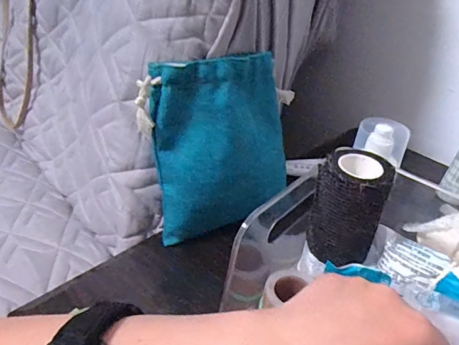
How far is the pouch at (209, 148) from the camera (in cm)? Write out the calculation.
Opposite edges: (205, 59), (224, 226)
True size ≈ 15.4 cm
Size in the image = √((224 - 205)² + (226 - 59)²) = 168 px
Focal length ≈ 410 px
Distance = focal length · true size / size in the image = 410 · 15.4 / 168 = 37.6 cm
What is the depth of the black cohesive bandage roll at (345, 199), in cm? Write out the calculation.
Opposite edges: (365, 150), (336, 266)
True size ≈ 8.5 cm
Size in the image = √((365 - 336)² + (266 - 150)²) = 120 px
Distance = focal length · true size / size in the image = 410 · 8.5 / 120 = 29.0 cm
